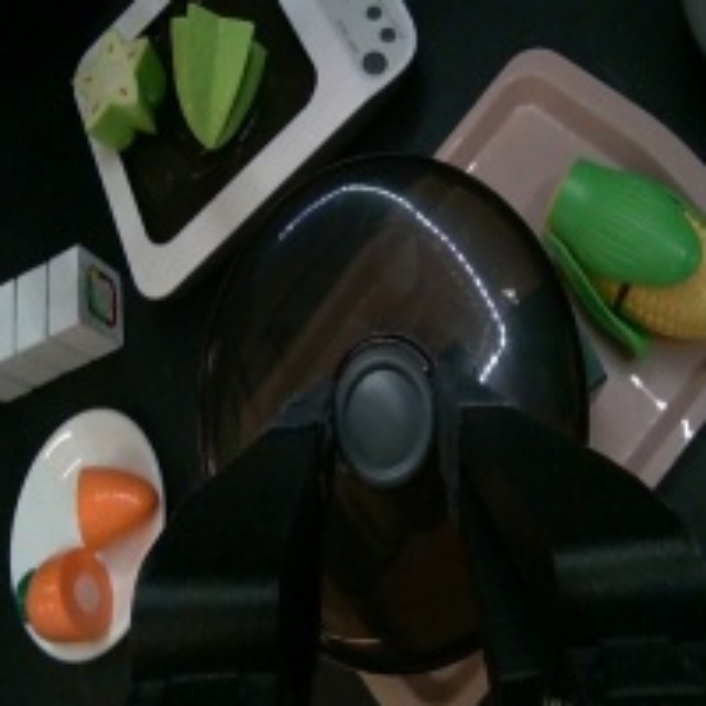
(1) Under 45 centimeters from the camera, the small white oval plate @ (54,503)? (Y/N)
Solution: Y
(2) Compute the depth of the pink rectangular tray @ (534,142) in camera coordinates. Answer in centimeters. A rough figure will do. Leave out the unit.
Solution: 29
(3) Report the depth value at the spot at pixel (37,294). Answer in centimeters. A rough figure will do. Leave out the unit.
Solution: 33
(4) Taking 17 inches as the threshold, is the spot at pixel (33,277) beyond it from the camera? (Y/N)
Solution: N
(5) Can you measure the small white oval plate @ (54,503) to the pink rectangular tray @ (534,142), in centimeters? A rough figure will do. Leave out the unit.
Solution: 31
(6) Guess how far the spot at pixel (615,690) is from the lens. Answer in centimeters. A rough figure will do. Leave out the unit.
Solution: 7
